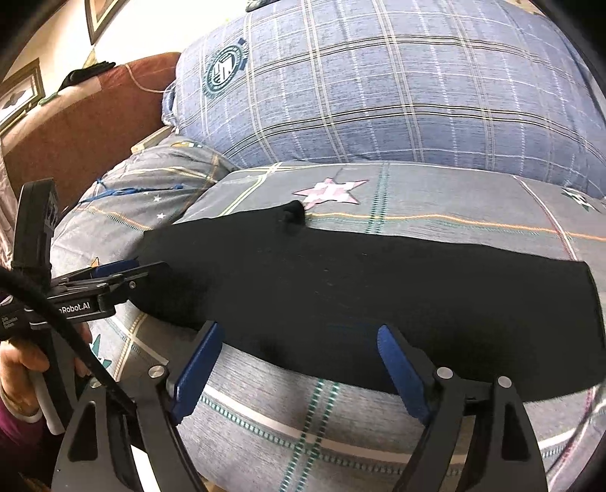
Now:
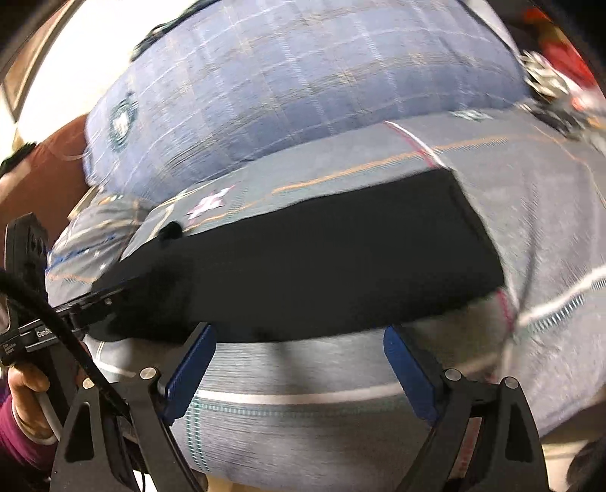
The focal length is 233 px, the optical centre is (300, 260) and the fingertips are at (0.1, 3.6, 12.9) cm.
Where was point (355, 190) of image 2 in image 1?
[513, 252]
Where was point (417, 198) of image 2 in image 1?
[566, 284]
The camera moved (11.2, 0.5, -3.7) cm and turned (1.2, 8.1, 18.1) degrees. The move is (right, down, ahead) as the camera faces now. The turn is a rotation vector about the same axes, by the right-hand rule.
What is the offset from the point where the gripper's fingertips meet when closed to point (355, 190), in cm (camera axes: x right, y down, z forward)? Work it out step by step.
In image 1: (513, 252)
Lens distortion: too large to triangulate
Estimated depth ~ 20.1 cm
Right of the camera ~ 4.9 cm
Down from the camera ~ -6.3 cm
From the fingertips = (right, down, depth) - fingertips = (4.9, -6.3, 20.1) - (0.1, 3.6, 12.9) = (4.8, -9.9, 7.2) cm
Between the fingers? no
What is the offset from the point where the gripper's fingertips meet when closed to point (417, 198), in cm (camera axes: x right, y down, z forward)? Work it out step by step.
In image 1: (566, 284)
Lens distortion: too large to triangulate
Estimated depth ~ 16.2 cm
Right of the camera ~ 9.2 cm
Down from the camera ~ -4.9 cm
From the fingertips = (right, down, depth) - fingertips = (9.2, -4.9, 16.2) - (0.1, 3.6, 12.9) = (9.1, -8.5, 3.3) cm
Between the fingers? no
